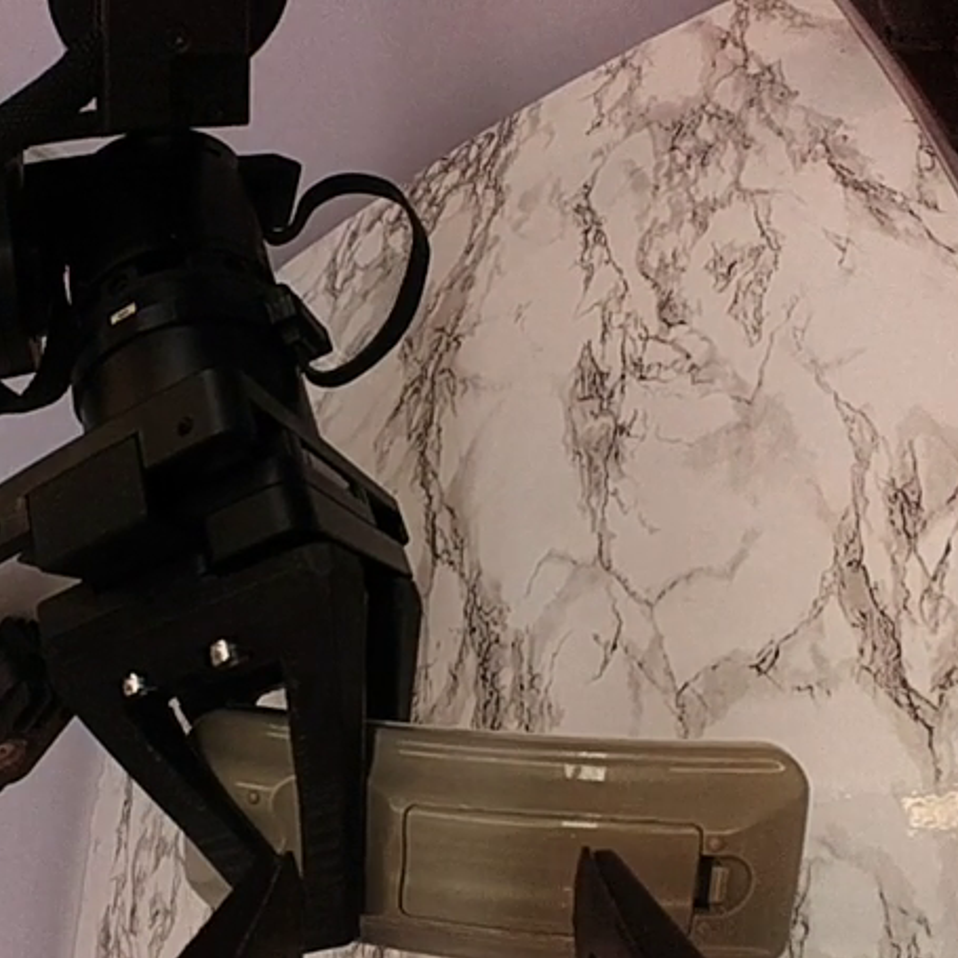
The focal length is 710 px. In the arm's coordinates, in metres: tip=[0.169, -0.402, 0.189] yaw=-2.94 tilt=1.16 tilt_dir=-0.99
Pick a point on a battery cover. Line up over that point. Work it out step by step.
Battery cover: at (552, 839)
Where the gripper would land: (564, 893)
Offset right in the image ≈ 0.000 m
Offset up in the image ≈ 0.010 m
Image right, in the arm's axes = (cos(yaw), sin(yaw)) = (cos(-2.94), sin(-2.94)) = (-0.980, -0.200)
Image up, in the arm's axes = (-sin(yaw), cos(yaw)) = (0.200, -0.980)
Move = offset right · image right + offset up · image up = 0.000 · (-0.980, -0.200) + 0.010 · (0.200, -0.980) = (0.002, -0.010) m
New position = tip + move = (0.169, -0.402) + (0.002, -0.010) = (0.171, -0.412) m
Distance to move = √(0.002² + (-0.010)²) = 0.010 m
Lined up before the move (within 0.02 m)? 0.010 < 0.02, so yes
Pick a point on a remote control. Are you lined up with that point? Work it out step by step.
Remote control: at (759, 794)
Where the gripper would land: (564, 893)
Offset right in the image ≈ 0.034 m
Offset up in the image ≈ 0.013 m
Image right, in the arm's axes = (cos(yaw), sin(yaw)) = (cos(-2.94), sin(-2.94)) = (-0.980, -0.200)
Image up, in the arm's axes = (-sin(yaw), cos(yaw)) = (0.200, -0.980)
Move = offset right · image right + offset up · image up = 0.034 · (-0.980, -0.200) + 0.013 · (0.200, -0.980) = (-0.031, -0.020) m
New position = tip + move = (0.169, -0.402) + (-0.031, -0.020) = (0.138, -0.422) m
Distance to move = √((-0.031)² + (-0.020)²) = 0.037 m
Lined up (within 0.02 m)? 0.037 ≥ 0.02, so no
